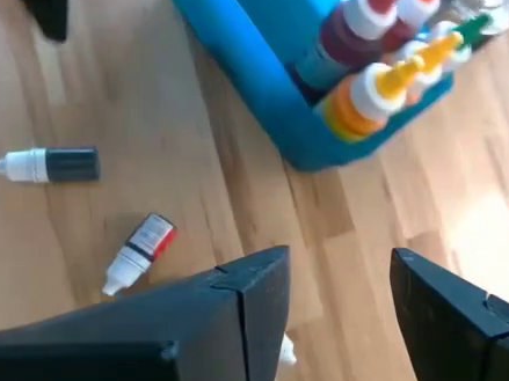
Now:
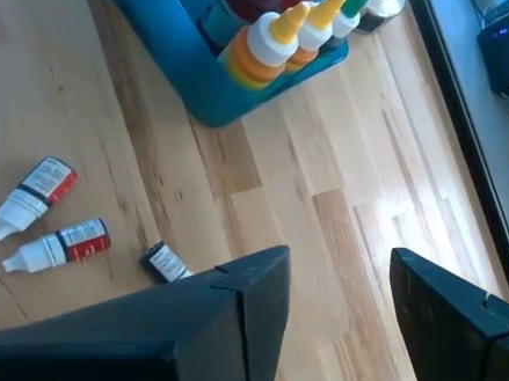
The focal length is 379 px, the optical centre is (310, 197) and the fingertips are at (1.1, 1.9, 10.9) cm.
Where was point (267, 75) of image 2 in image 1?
[368, 129]
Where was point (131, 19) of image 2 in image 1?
[228, 70]
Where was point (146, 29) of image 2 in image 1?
[242, 80]
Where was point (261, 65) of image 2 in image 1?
[364, 120]
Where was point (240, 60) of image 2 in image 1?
[340, 115]
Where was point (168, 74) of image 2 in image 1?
[263, 122]
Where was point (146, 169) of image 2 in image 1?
[241, 218]
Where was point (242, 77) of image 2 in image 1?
[342, 129]
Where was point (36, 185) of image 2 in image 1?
[141, 243]
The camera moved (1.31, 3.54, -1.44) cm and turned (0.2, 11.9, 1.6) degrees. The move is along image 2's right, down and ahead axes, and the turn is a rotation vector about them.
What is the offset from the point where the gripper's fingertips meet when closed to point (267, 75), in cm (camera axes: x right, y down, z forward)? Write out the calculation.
In image 1: (368, 129)
Lens distortion: small
Corrected for the turn = (368, 129) rotated by (-0.2, -11.9, -1.6) degrees = (287, 131)
Shift in y = 131 - 75 = 56 px
Pixels from centre = 131 - 197 = -66 px
Depth = (focal length * move down - pixels from centre * move ahead) / shift = (379 * 3.54 - (-66) * (-1.44)) / 56 = (1341.66 - 95.04) / 56 = 1246.62 / 56 = 22.3 cm
Right of the camera = (x - centre x) * depth / focal length = (267 - 310) * 22.3 / 379 = -2.5 cm
Down from the camera = (y - centre y) * depth / focal length = (75 - 197) * 22.3 / 379 = -7.2 cm
From the fingertips = (right, down, depth) - fingertips = (-2.5, -7.2, 22.3) - (1.1, 1.9, 10.9) = (-3.6, -9.1, 11.4) cm
Would the fingertips close on that exact spot? no
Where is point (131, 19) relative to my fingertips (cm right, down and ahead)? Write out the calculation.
In image 1: (228, 70)
Lens distortion: small
Corrected for the turn = (228, 70) rotated by (-0.2, -11.9, -1.6) degrees = (137, 66)
Shift in y = 66 - 19 = 47 px
Pixels from centre = 66 - 197 = -131 px
Depth = (focal length * move down - pixels from centre * move ahead) / shift = (379 * 3.54 - (-131) * (-1.44)) / 47 = (1341.66 - 188.64) / 47 = 1153.02 / 47 = 24.5 cm
Right of the camera: about -11.8 cm
Down from the camera: about -11.7 cm
From the fingertips = (right, down, depth) - fingertips = (-11.8, -11.7, 24.5) - (1.1, 1.9, 10.9) = (-12.9, -13.6, 13.6) cm
Would the fingertips close on that exact spot? no
